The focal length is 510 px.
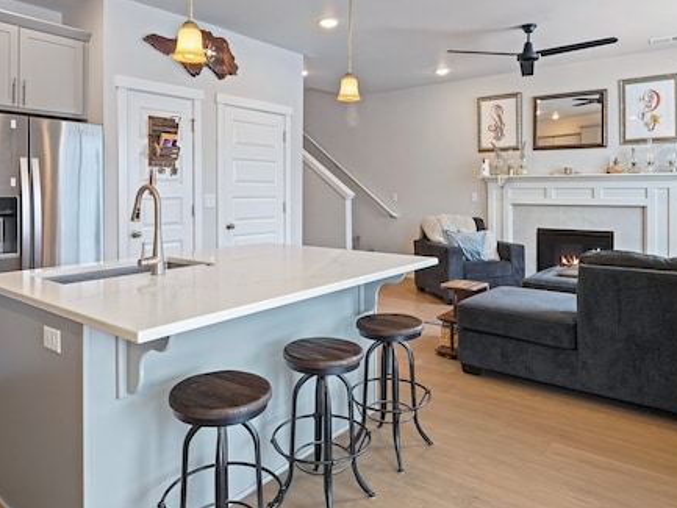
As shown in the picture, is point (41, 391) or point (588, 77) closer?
point (41, 391)

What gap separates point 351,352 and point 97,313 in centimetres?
100

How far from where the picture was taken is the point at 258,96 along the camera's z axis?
496cm

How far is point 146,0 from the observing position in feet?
12.7

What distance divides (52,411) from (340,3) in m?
3.57

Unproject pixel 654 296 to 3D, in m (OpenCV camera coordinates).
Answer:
(1.73, 0.23, 2.89)

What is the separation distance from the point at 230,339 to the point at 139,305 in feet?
1.90

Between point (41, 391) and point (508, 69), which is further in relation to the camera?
point (508, 69)

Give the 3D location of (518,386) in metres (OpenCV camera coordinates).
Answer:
(1.19, 0.88, 3.48)

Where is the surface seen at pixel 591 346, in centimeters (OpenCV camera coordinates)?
(151, 55, 313)

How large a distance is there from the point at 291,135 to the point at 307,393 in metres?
3.47

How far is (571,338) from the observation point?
10.5ft

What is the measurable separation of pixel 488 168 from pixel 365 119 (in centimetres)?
220

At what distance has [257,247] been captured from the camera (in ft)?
10.5

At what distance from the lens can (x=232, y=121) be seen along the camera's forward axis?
4705mm

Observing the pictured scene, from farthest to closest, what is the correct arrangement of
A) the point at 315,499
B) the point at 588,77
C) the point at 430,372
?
the point at 588,77, the point at 430,372, the point at 315,499

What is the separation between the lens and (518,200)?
655 centimetres

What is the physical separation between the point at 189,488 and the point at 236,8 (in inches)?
141

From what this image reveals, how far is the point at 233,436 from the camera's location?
219 centimetres

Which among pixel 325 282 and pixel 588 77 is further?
pixel 588 77

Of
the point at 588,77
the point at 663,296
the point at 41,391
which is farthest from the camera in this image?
the point at 588,77

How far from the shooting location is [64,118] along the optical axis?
12.5 feet

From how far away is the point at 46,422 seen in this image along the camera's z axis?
179 centimetres
